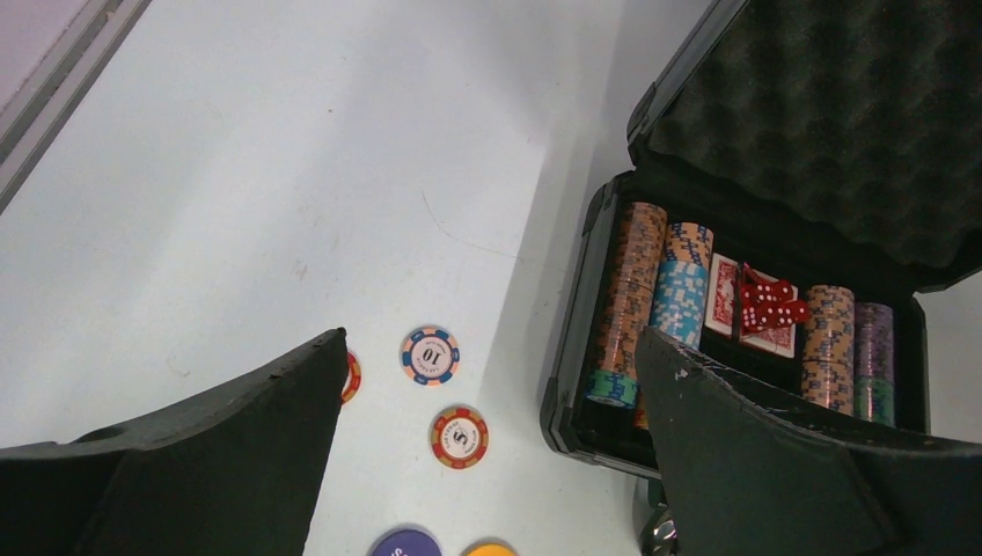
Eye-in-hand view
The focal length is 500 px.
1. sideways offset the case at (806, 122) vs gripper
Right 22.3cm.
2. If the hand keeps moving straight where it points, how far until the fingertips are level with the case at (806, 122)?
Approximately 22.8cm.
